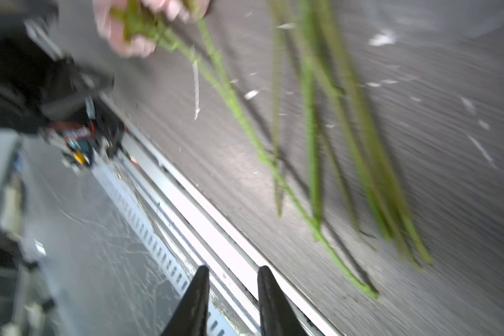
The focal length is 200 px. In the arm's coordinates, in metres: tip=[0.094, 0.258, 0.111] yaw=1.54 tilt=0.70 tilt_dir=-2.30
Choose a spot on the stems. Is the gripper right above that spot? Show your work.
Stems: at (309, 137)
Spot straight below the gripper: (293, 216)
Offset right in the image ≈ 0.014 m
Offset up in the image ≈ 0.066 m
Image right, in the arm's axes = (cos(yaw), sin(yaw)) = (cos(1.54), sin(1.54)) = (0.031, 1.000)
Image up, in the arm's axes = (-sin(yaw), cos(yaw)) = (-1.000, 0.031)
Move = offset right × image right + offset up × image up = 0.014 × (0.031, 1.000) + 0.066 × (-1.000, 0.031) = (-0.066, 0.016) m
New position = tip + move = (0.094, 0.258) + (-0.066, 0.016) = (0.028, 0.274) m
Length of the move = √((-0.066)² + 0.016²) = 0.068 m
Lined up (within 0.02 m)? 0.068 ≥ 0.02, so no
